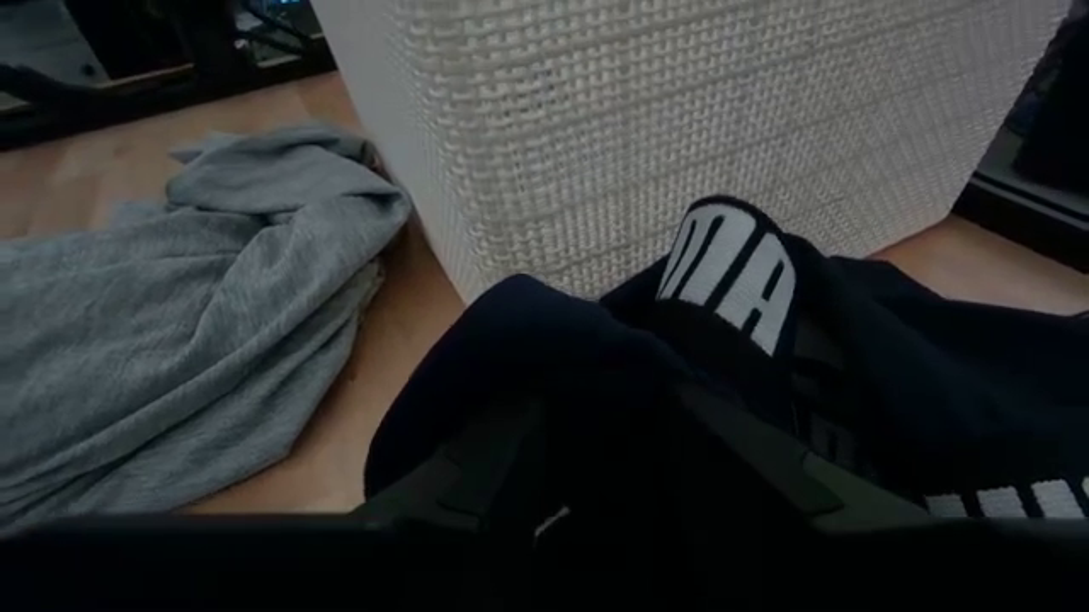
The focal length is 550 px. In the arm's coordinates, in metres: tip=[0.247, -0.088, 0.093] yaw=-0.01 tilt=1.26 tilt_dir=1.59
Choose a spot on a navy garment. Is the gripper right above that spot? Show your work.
Navy garment: pixel (924, 385)
Spot straight below the gripper: (600, 402)
Gap right in the image ~ 0.085 m
Gap up in the image ~ 0.024 m
Image right, in the arm's axes = (cos(yaw), sin(yaw)) = (cos(-0.01), sin(-0.01)) = (1.000, -0.010)
Image up, in the arm's axes = (-sin(yaw), cos(yaw)) = (0.010, 1.000)
Move = gap right * image right + gap up * image up = 0.085 * (1.000, -0.010) + 0.024 * (0.010, 1.000) = (0.085, 0.023) m
Target = tip + move = (0.247, -0.088) + (0.085, 0.023) = (0.332, -0.065) m
Distance to move = sqrt(0.085**2 + 0.023**2) = 0.088 m
Lined up (within 0.02 m)? 0.088 >= 0.02, so no
